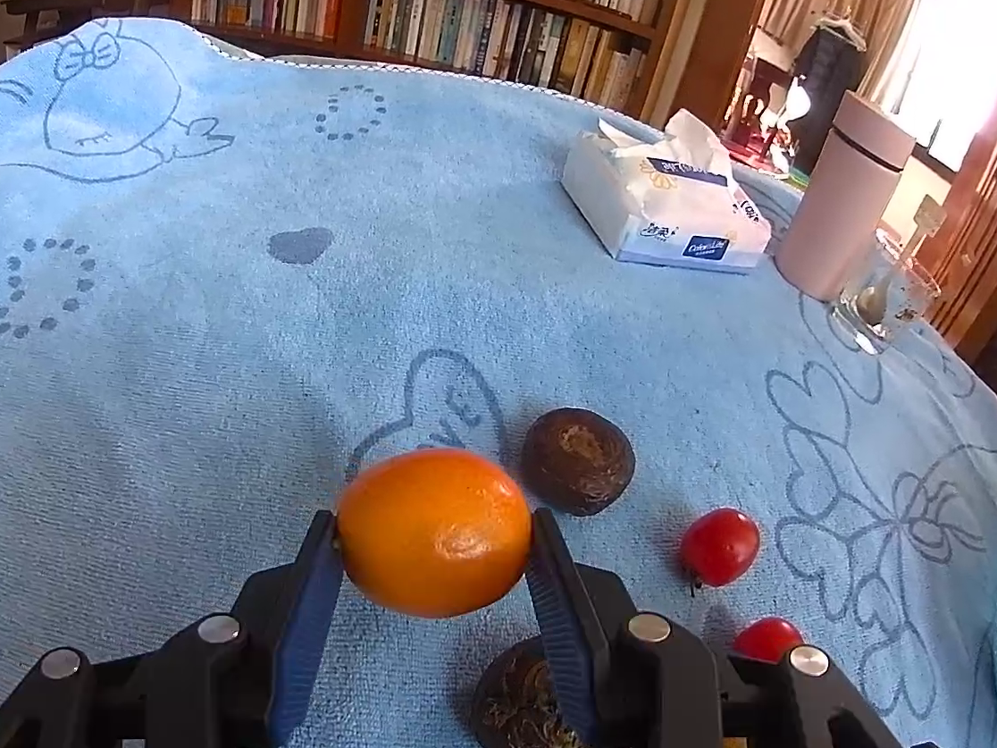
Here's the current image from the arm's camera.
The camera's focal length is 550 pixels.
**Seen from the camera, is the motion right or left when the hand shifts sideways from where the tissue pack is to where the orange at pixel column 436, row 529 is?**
Left.

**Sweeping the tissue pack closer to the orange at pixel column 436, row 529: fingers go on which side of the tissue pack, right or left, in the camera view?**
Right.

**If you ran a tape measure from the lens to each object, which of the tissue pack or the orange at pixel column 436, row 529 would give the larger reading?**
The tissue pack.

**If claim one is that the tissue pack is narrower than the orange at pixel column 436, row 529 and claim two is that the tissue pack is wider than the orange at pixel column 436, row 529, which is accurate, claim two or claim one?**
Claim two.

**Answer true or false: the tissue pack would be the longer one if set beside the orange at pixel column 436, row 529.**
True.

